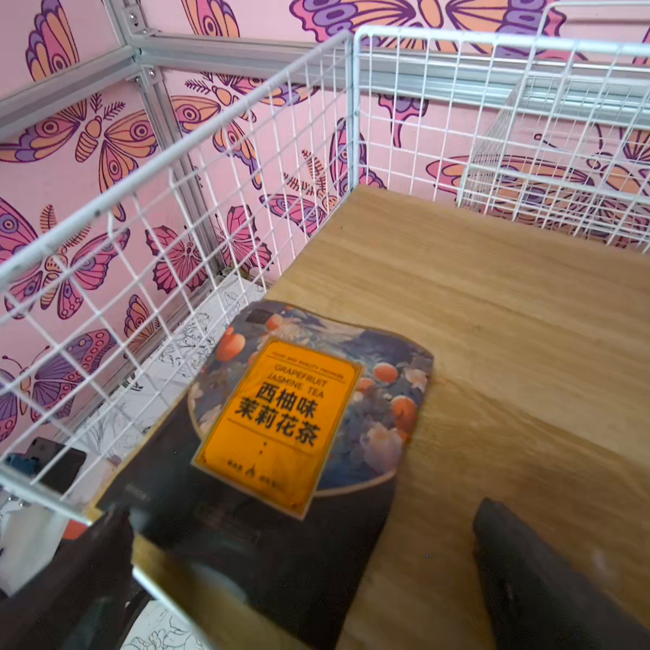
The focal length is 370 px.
gripper advance needed to reach the orange-label sachet: 1.8 cm.
jaw alignment to the orange-label sachet: Left by 1.3 cm / up by 0.7 cm.
